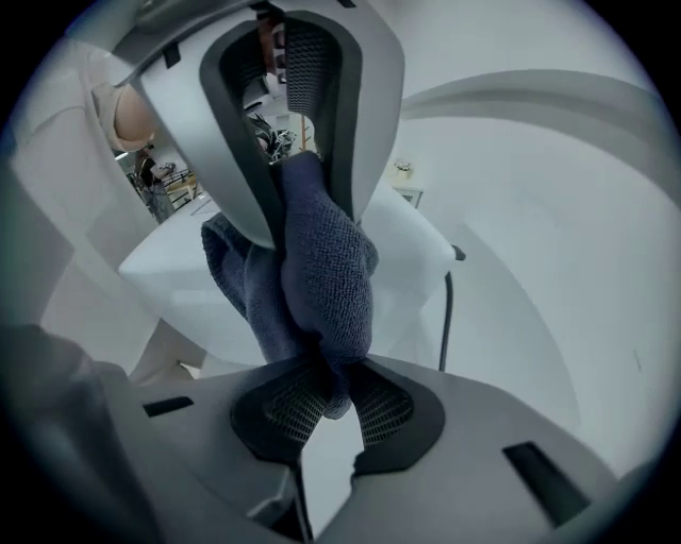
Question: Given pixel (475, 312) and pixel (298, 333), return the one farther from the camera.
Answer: Pixel (475, 312) is farther.

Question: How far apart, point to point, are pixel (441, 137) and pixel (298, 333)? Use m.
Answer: About 1.434 m, straight-line.

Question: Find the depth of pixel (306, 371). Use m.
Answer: It's roughly 0.082 m from the lens.

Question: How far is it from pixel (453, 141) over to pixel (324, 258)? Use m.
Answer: My estimate is 1.272 m.

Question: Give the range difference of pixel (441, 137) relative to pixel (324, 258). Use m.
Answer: That's about 0.755 m.

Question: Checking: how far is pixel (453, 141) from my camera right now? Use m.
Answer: Depth: 0.713 m.

